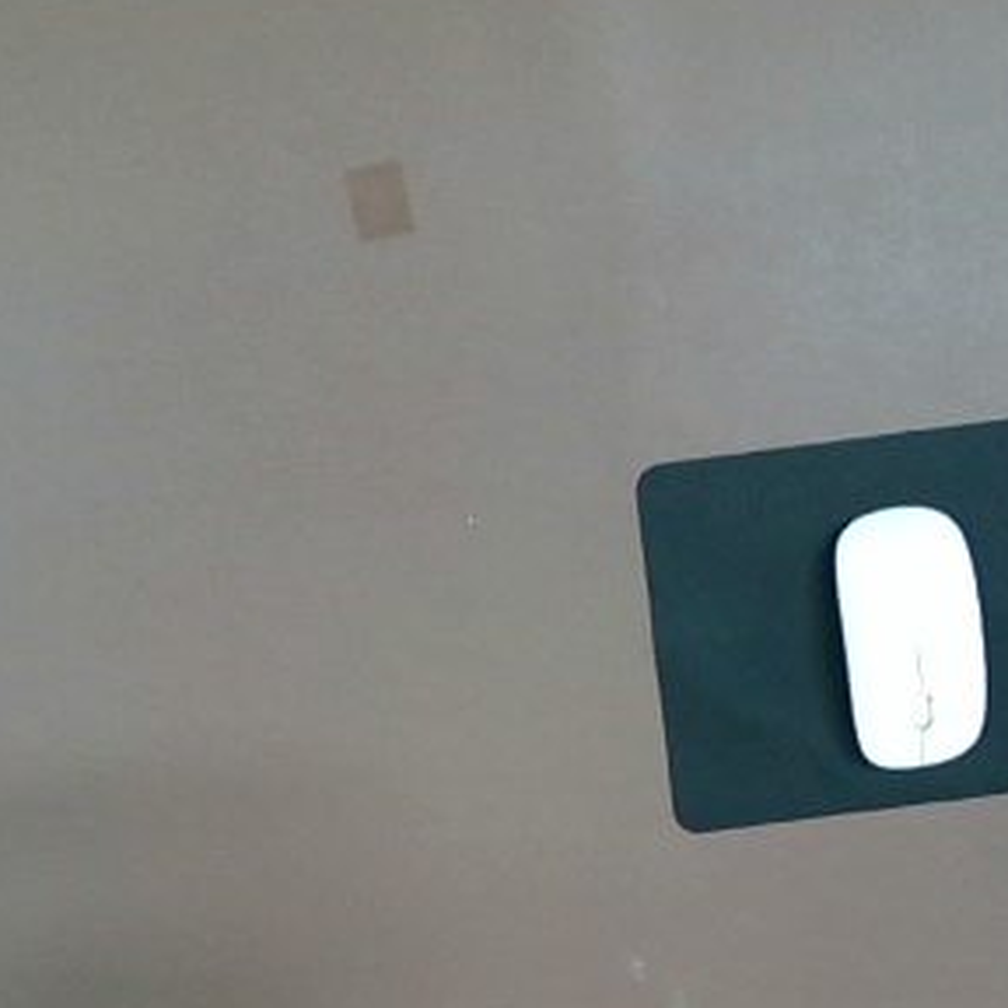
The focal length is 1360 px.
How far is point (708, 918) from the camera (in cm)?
61.3
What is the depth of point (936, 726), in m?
0.589
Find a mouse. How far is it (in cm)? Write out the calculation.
Location: (911, 610)
Endpoints: (897, 510), (929, 764)
Size in the image = sqrt((929 - 897)^2 + (764 - 510)^2) = 256 px
Real size ≈ 11.1 cm
Depth = focal length * real size / size in the image = 1360 * 11.1 / 256 = 59.0 cm
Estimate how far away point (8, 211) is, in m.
0.557
